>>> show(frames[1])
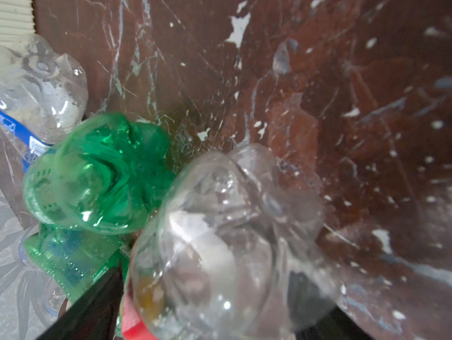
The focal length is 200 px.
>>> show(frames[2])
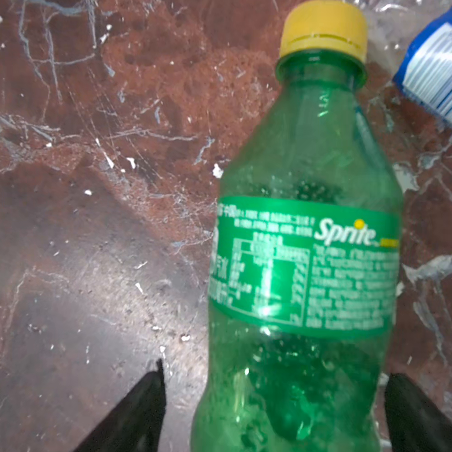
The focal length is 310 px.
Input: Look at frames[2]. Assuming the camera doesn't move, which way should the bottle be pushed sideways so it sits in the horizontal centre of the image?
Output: Left
